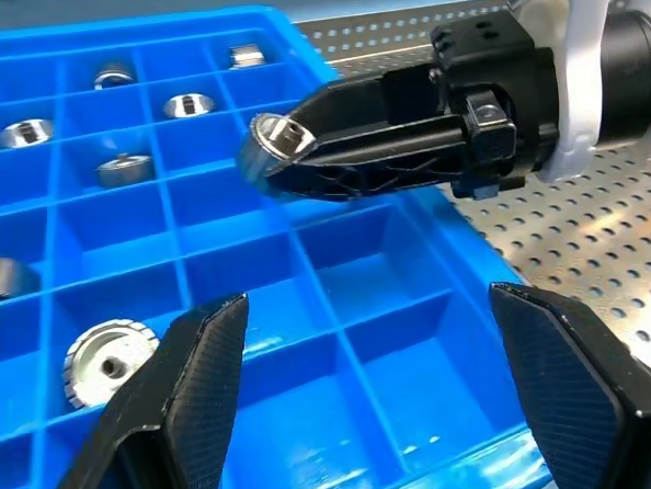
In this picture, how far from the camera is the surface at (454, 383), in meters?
Approximately 0.185 meters.
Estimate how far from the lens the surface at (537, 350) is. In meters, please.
Approximately 0.083 meters.
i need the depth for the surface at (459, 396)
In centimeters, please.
Approximately 18.2 centimeters.
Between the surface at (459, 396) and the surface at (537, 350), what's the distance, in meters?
Approximately 0.109 meters.
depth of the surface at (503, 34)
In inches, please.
Approximately 5.8 inches.
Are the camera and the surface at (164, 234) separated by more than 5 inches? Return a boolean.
True
